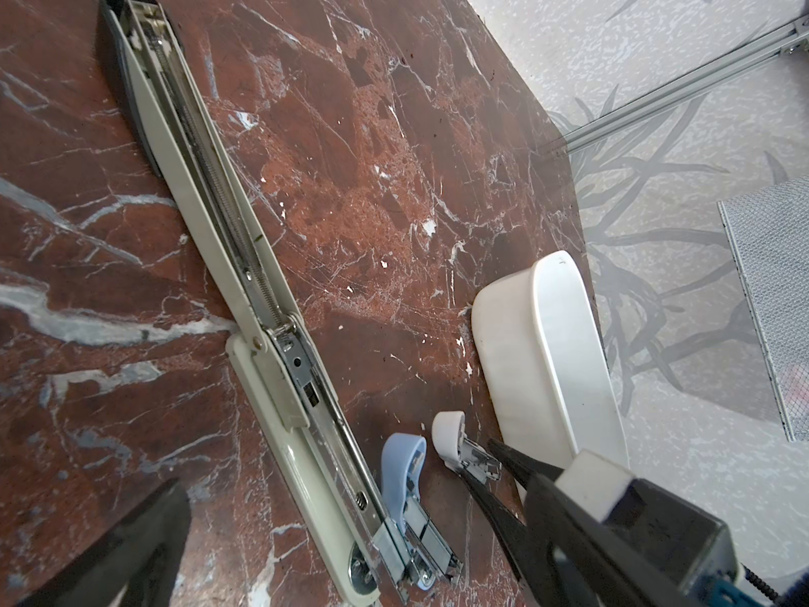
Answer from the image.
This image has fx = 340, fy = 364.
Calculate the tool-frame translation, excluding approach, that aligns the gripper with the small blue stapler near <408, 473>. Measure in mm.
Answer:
right 29, down 67
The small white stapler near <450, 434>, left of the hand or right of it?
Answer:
right
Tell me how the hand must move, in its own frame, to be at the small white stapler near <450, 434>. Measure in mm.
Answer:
right 68, down 95, forward 111
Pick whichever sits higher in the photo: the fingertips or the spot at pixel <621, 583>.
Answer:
the fingertips
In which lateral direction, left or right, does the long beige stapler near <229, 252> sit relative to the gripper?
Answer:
left
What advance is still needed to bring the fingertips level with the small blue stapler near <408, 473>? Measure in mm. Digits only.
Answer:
60
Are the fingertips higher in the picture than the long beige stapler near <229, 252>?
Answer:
no
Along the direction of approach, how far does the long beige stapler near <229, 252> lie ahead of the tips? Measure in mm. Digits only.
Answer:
79
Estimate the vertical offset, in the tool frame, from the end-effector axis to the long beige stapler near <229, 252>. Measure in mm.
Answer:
up 40
